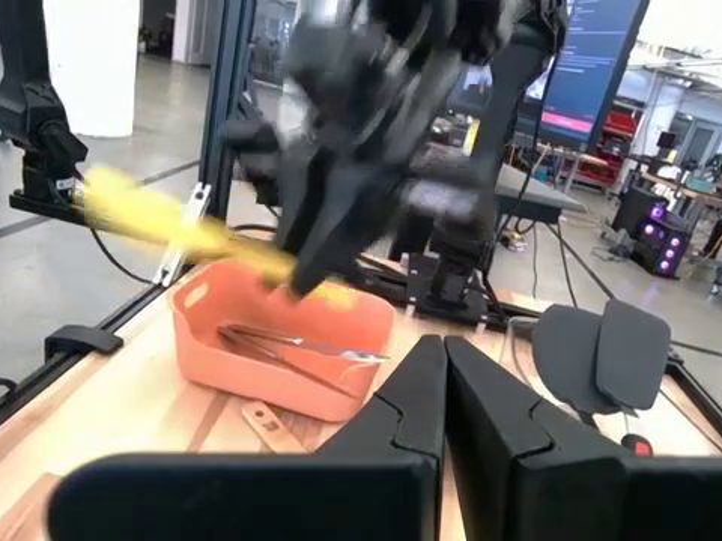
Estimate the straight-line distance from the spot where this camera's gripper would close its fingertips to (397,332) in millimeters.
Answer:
545

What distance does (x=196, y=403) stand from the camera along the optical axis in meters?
0.45

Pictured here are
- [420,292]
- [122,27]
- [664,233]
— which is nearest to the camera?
[420,292]

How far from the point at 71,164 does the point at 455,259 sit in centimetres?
57.9

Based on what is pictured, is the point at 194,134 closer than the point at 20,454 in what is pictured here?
No

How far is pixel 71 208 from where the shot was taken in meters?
0.74

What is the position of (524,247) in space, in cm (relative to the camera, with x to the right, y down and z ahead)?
(141.5, -20.1, 412.3)

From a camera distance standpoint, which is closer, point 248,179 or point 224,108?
point 248,179

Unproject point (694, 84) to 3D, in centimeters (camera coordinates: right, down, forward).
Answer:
(320.5, -178.8, 443.5)

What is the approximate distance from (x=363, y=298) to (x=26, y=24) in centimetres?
58.3

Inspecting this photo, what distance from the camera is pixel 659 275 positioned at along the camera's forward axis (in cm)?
435.0

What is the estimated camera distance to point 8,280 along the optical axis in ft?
7.04

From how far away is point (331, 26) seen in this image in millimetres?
251

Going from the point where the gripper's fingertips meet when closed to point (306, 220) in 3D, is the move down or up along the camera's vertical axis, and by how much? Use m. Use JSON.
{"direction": "up", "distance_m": 0.047}

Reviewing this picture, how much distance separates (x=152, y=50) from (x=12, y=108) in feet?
18.83

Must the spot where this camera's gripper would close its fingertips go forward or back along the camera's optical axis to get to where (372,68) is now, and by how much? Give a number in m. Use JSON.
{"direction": "forward", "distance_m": 0.145}

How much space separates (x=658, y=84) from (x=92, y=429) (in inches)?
218.29

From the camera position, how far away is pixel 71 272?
2314 millimetres

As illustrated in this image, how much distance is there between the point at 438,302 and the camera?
2.348ft

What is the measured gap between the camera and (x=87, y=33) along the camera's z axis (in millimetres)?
3602

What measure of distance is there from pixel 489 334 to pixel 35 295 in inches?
81.01

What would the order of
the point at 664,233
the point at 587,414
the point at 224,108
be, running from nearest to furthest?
the point at 587,414
the point at 224,108
the point at 664,233

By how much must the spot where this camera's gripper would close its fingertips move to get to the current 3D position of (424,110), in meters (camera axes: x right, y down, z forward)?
(0.020, -0.115, 0.184)

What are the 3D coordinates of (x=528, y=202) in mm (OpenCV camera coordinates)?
(384, -156, 1089)

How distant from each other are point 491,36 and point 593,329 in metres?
0.33

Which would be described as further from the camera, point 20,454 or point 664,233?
point 664,233

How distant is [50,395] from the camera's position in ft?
1.39
